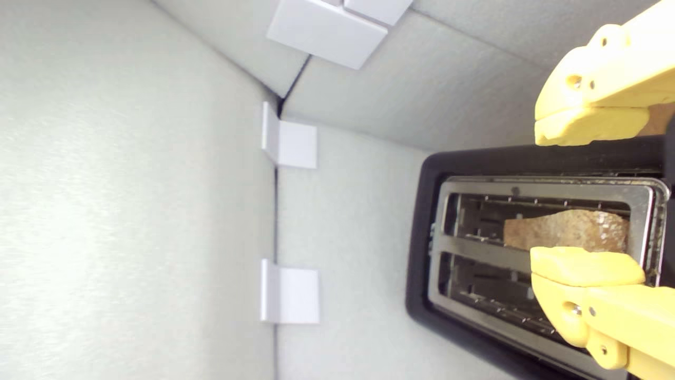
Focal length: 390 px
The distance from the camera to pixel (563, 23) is 42.3 centimeters.
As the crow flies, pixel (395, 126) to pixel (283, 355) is 38.8 centimeters.
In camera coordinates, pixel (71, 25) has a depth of 32.2 centimeters.
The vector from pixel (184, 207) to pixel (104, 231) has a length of 9.0 centimeters.
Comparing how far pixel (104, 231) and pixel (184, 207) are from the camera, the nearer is pixel (104, 231).
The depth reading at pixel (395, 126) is 64.8 centimeters.
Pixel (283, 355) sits 51.7 centimeters from the camera.
